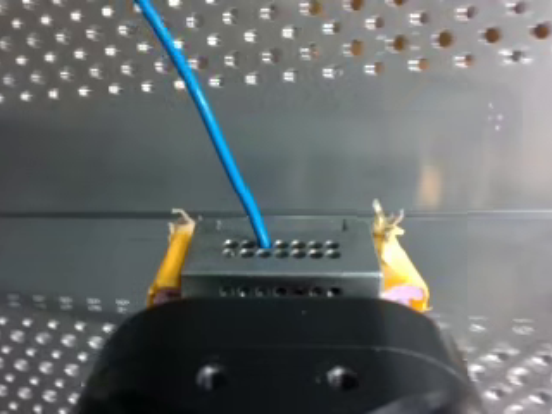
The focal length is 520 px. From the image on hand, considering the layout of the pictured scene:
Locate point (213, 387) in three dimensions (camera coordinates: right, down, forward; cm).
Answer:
(-0.9, 2.6, 7.4)

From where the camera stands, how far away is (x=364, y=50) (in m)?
0.270

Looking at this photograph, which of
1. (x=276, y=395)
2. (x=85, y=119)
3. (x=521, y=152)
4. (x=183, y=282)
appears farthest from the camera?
(x=85, y=119)

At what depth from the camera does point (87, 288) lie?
1.132 ft

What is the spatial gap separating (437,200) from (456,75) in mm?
63

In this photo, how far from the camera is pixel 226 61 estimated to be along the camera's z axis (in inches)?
11.58

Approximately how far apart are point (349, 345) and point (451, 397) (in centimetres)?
1.6

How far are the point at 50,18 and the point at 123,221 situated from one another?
13.1 centimetres

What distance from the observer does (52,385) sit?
0.365 metres

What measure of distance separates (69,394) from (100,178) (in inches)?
6.09

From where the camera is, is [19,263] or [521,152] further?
[19,263]

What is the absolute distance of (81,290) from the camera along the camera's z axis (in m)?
0.346

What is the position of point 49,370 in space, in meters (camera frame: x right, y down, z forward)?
(-0.160, 0.115, 0.367)

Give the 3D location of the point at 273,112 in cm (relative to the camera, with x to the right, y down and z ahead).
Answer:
(-0.1, -5.2, 29.0)

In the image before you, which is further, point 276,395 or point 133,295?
point 133,295

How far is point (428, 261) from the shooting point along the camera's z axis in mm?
275

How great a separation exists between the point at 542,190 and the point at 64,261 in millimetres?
290

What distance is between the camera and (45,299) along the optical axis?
356mm

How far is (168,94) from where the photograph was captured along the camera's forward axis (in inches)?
12.11

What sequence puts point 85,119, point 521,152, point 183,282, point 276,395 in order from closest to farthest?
point 276,395 → point 183,282 → point 521,152 → point 85,119

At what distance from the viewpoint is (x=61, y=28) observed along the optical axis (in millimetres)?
322

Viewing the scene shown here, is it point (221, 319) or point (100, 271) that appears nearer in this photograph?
point (221, 319)

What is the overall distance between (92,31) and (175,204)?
11.4cm
